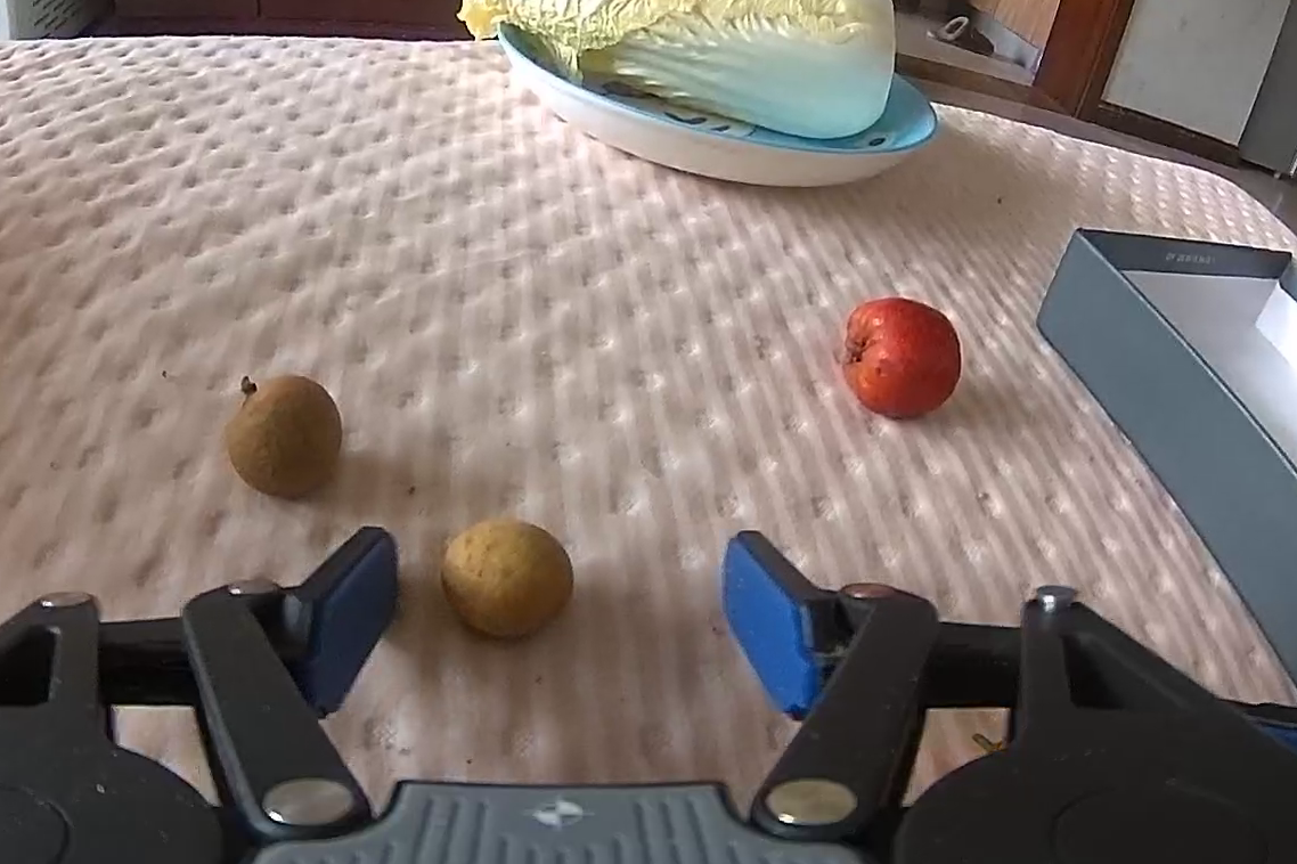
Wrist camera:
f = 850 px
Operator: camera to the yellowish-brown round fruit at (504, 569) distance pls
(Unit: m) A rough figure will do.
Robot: about 0.15 m
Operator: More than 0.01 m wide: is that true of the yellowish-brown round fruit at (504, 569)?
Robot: yep
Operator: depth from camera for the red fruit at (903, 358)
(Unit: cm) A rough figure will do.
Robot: about 22 cm
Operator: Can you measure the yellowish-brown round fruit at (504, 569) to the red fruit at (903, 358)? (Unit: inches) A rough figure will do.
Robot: about 5 in
